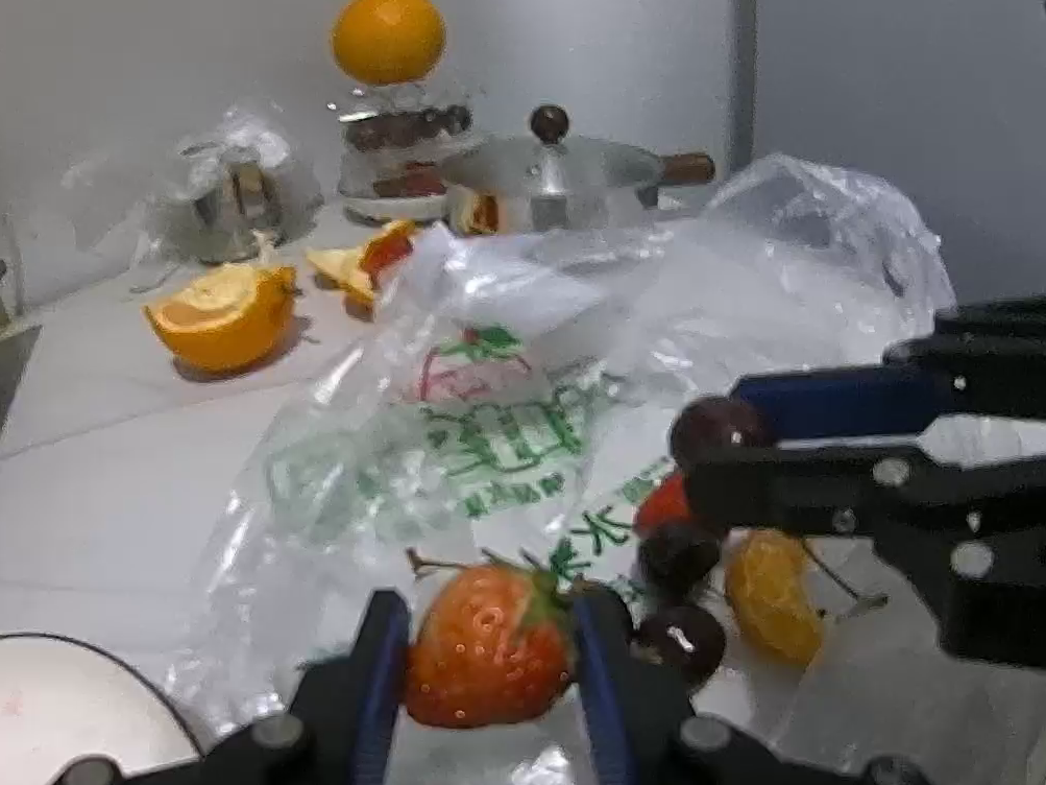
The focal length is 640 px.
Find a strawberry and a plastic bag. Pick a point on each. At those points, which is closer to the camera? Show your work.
Strawberry: pixel (488, 648), depth ≈ 10.3 cm
Plastic bag: pixel (491, 427), depth ≈ 29.1 cm
Compare the depths: 10.3 < 29.1
Closer to the camera: strawberry
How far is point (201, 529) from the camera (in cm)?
25.8
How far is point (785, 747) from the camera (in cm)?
16.4
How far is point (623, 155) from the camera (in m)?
0.442
